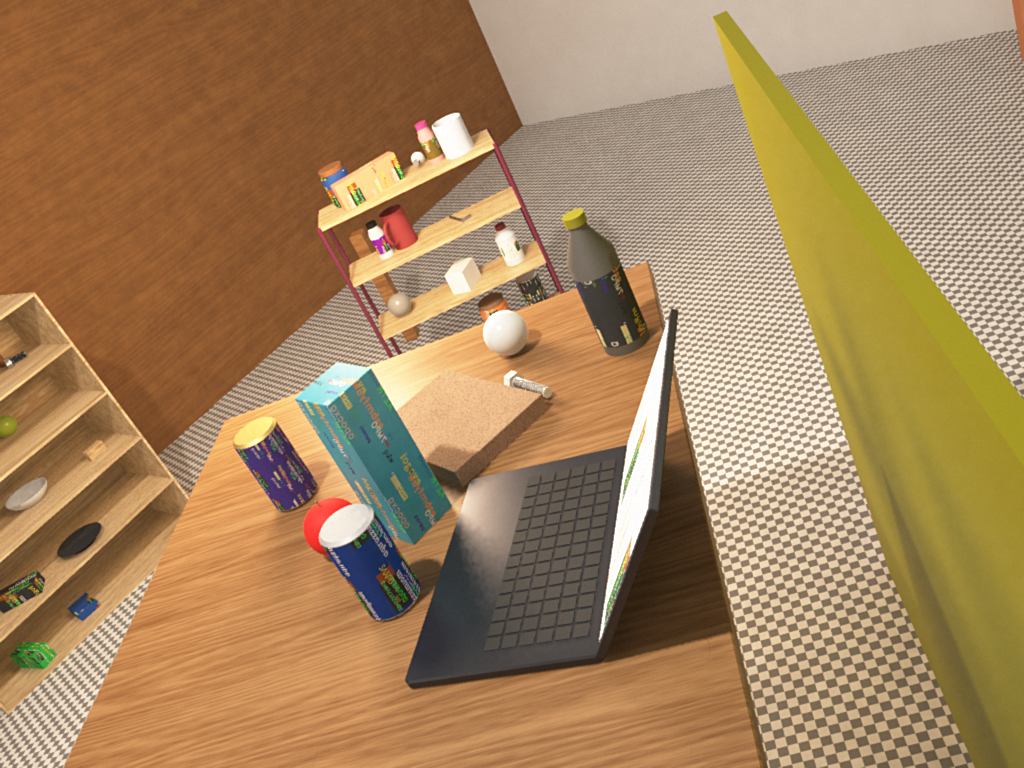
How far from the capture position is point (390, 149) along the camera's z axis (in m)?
4.563

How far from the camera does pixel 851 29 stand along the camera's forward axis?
400.2 centimetres

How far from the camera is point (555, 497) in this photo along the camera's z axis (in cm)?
115.4

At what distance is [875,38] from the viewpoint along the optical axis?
3.974 metres

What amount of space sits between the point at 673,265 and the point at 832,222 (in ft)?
7.855

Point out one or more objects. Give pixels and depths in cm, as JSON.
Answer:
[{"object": "ball", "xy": [505, 333], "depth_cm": 146.4}, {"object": "bolt", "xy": [526, 384], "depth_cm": 137.9}]

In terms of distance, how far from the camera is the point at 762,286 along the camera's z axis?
2.939m

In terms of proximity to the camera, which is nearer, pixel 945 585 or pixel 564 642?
pixel 564 642

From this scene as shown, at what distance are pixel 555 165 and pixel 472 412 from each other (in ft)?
10.947

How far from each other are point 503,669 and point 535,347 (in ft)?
2.038

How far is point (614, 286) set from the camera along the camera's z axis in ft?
4.339

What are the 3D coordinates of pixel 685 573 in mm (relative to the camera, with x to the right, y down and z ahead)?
(169, 185, 989)

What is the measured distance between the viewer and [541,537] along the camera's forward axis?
1107mm

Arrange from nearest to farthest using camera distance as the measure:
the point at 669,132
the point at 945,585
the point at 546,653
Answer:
the point at 546,653 < the point at 945,585 < the point at 669,132

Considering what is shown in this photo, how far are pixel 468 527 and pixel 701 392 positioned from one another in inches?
61.41

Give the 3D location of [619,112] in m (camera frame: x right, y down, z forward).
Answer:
(0.506, -1.278, 4.766)

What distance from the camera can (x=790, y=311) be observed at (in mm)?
2770

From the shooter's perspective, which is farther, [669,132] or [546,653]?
[669,132]
